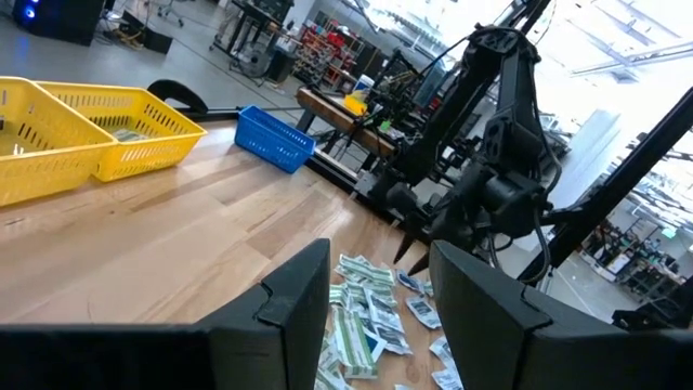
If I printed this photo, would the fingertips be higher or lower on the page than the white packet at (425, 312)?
higher
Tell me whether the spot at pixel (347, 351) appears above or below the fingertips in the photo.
below
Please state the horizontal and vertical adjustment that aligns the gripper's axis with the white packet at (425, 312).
right: 9.7 centimeters and down: 26.6 centimeters
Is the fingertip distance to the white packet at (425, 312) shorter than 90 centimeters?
yep
